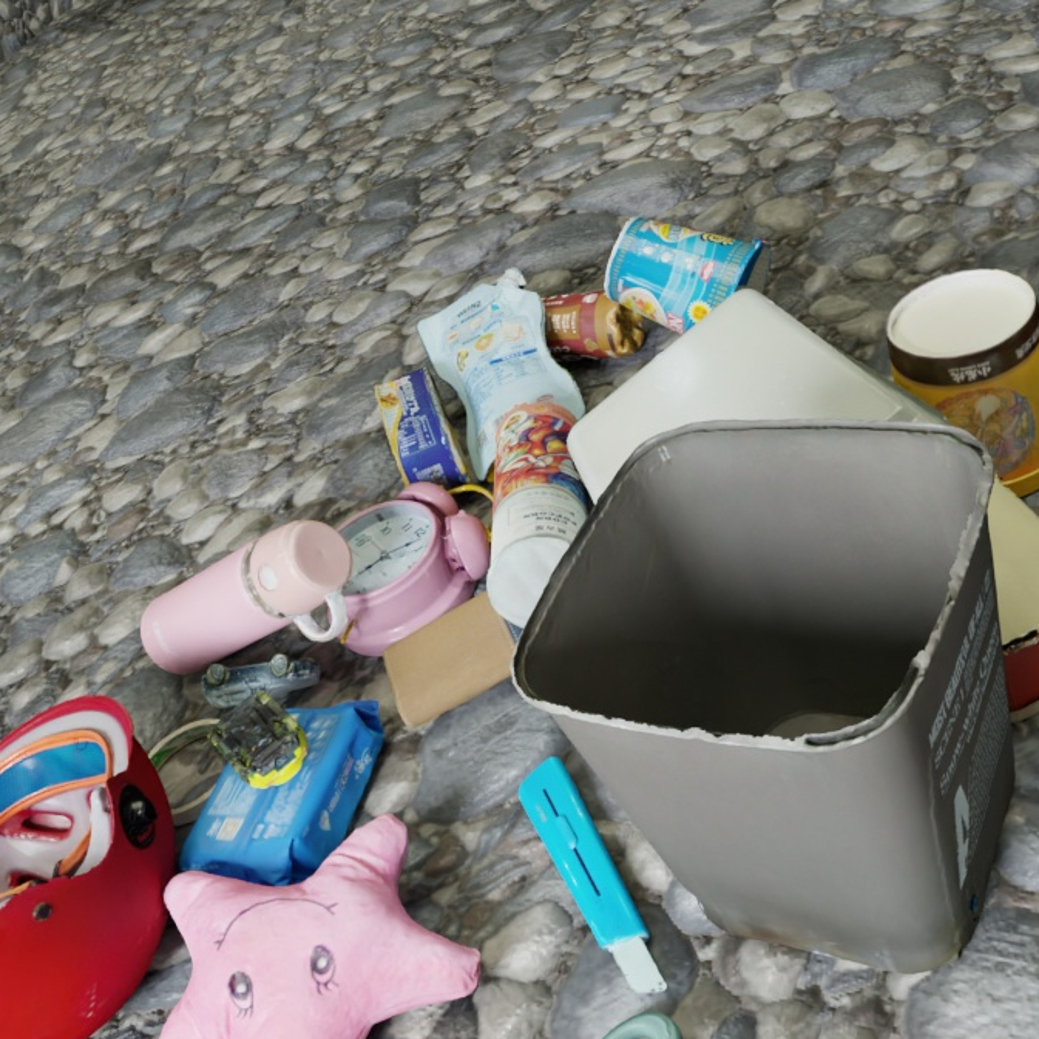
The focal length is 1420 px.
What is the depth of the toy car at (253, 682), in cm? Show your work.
Edge pixels: (202, 690), (320, 672)
Physical span across the line of sight ≈ 8.7 cm
Span in pixels = √((320 − 202)² + (690 − 672)²) = 119 px
Depth = focal length × physical span ÷ span in pixels = 1420 × 8.7 ÷ 119 = 103.8 cm
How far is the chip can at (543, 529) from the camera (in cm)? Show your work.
Edge pixels: (536, 399), (520, 632)
Physical span across the line of sight ≈ 16.6 cm
Span in pixels = √((536 − 520)² + (632 − 399)²) = 234 px
Depth = focal length × physical span ÷ span in pixels = 1420 × 16.6 ÷ 234 = 100.7 cm
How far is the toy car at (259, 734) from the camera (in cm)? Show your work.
Edge pixels: (233, 708), (293, 777)
Physical span across the line of sight ≈ 5.9 cm
Span in pixels = √((293 − 233)² + (777 − 708)²) = 91 px
Depth = focal length × physical span ÷ span in pixels = 1420 × 5.9 ÷ 91 = 92.1 cm
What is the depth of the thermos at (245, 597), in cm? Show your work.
Edge pixels: (140, 622), (351, 571)
Physical span across the line of sight ≈ 15.8 cm
Span in pixels = √((351 − 140)² + (622 − 571)²) = 217 px
Depth = focal length × physical span ÷ span in pixels = 1420 × 15.8 ÷ 217 = 103.4 cm
